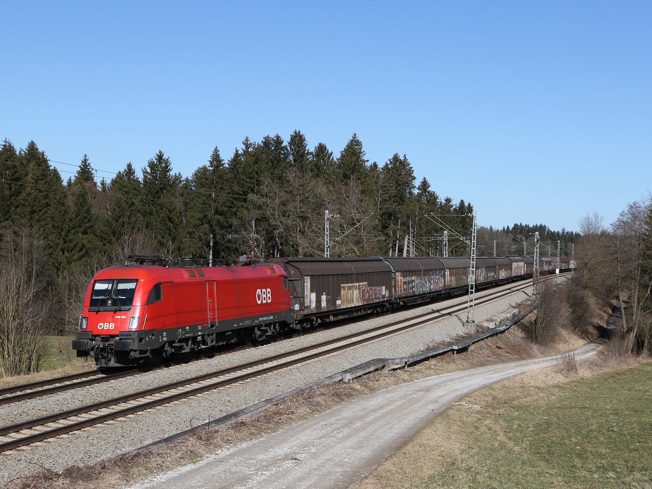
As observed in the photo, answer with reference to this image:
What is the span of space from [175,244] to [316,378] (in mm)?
48466

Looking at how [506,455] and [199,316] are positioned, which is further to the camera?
[199,316]

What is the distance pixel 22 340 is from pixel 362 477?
56.8 ft

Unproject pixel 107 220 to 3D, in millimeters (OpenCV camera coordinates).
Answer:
(-23448, -2592, 63315)

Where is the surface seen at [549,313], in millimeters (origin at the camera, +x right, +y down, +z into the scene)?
(16846, 5229, 45186)

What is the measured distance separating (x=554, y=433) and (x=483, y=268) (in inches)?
1987

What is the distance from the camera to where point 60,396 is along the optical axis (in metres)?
16.0

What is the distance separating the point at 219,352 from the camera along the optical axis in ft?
80.1

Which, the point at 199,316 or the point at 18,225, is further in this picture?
the point at 18,225

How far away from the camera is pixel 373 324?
35544mm

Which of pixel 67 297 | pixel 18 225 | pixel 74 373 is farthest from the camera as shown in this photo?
pixel 18 225

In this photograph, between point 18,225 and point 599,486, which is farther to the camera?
point 18,225

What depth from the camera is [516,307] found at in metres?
51.5

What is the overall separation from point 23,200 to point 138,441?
59.9 meters

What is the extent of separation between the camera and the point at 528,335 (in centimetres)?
4515

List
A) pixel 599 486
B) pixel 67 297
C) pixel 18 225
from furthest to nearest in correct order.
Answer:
pixel 18 225 → pixel 67 297 → pixel 599 486

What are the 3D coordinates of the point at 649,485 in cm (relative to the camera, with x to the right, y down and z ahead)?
(623, 464, 1160)

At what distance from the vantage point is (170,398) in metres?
15.9

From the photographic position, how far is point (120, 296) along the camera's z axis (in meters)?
19.3

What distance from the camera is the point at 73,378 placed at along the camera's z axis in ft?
60.5

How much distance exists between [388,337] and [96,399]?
56.1ft

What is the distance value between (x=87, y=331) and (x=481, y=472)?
13.4 m

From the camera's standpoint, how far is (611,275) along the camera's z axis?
59.1 meters
